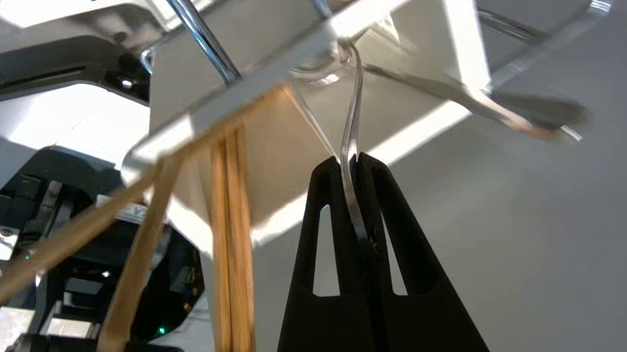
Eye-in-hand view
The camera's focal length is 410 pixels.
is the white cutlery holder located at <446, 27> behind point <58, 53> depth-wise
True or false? False.
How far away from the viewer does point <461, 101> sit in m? Approximately 0.192 m.
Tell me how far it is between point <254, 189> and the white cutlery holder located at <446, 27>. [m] Just about 0.119 m.
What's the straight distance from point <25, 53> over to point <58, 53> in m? I get 0.046 m.
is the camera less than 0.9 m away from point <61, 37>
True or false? True.
